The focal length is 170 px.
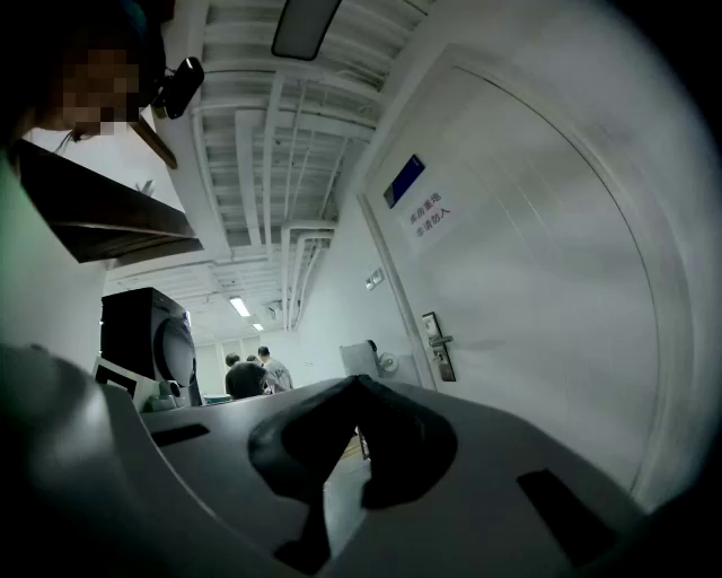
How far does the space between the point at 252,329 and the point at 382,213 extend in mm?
4843

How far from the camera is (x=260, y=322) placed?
13.444ft

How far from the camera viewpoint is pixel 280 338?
4.634m

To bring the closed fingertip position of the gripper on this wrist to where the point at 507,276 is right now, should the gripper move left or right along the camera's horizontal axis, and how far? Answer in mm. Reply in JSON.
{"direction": "right", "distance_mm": 474}

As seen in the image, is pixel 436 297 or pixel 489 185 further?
pixel 436 297

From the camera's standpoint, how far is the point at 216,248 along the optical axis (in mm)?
1449

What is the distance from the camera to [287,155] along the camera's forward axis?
1.066 metres

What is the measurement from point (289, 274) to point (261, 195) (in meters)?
1.171

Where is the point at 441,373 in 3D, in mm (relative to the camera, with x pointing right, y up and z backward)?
(375, -380, -701)

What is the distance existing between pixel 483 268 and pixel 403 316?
0.495 meters

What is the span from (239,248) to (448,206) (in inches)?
75.07

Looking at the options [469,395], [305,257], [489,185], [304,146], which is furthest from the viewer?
[305,257]

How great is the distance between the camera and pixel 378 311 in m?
1.164

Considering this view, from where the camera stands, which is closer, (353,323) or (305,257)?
(353,323)

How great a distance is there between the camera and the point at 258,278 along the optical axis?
8.207 ft

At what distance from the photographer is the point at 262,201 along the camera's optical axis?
133.4 centimetres

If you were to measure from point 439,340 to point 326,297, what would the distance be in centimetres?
171.7

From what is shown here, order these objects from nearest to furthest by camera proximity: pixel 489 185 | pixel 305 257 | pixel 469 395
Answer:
pixel 489 185 → pixel 469 395 → pixel 305 257

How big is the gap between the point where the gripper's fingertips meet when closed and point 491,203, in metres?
0.653

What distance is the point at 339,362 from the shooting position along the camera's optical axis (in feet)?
6.853

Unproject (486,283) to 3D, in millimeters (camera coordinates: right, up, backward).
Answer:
(435, 24, -508)

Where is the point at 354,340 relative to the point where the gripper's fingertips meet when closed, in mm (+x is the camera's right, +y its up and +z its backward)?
(-46, -416, -1475)

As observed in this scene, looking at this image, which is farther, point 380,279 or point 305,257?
point 305,257

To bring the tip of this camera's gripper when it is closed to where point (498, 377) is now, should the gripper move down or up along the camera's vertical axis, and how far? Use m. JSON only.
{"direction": "down", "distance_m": 0.262}

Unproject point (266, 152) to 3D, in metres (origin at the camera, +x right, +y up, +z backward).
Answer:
(-0.560, 0.827, -0.780)

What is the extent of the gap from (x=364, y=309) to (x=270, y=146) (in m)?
1.286

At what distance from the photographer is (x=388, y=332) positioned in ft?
3.596
